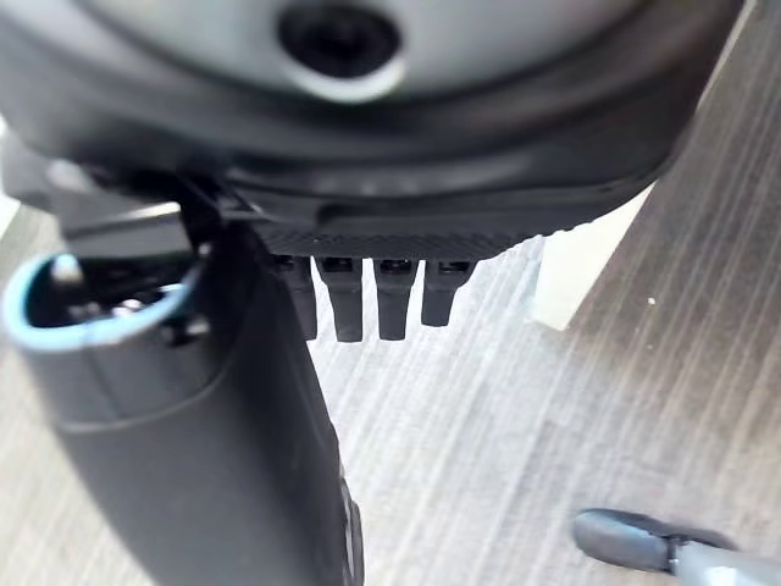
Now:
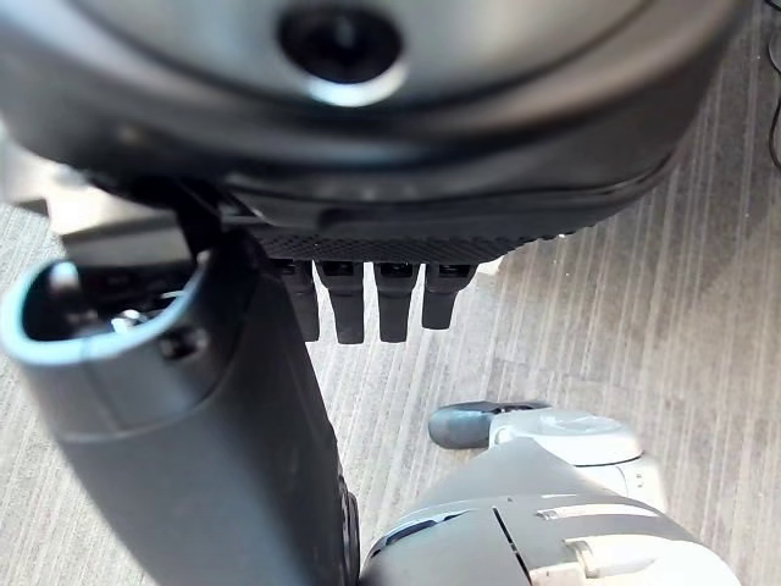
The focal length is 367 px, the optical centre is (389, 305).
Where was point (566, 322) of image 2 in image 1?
[638, 399]
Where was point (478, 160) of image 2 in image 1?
on the gripper
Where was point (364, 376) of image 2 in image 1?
[411, 406]
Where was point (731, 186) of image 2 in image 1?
out of view
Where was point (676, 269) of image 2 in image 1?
out of view
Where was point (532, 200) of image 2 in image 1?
on the gripper
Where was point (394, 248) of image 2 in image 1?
on the gripper
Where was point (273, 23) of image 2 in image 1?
on the gripper
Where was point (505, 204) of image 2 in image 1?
on the gripper
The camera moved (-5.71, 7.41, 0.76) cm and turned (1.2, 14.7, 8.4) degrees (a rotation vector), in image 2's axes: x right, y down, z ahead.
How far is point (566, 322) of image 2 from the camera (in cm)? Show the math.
In image 1: (638, 399)
Lens distortion: small
With the camera's turn undone = (638, 399) rotated by (-1.2, -14.7, -8.4) degrees = (529, 368)
Parallax in y = 368 - 322 = 46 px
Pixels from centre = 368 - 305 = 63 px
Depth = (focal length · move down - pixels from centre · move ahead) / parallax = (367 · 7.41 - 63 · 0.76) / 46 = (2719.47 - 47.88) / 46 = 2671.59 / 46 = 58.1 cm
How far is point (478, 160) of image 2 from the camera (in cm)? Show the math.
In image 1: it moves with the camera, so can't triangulate
Depth ≈ 5.5 cm
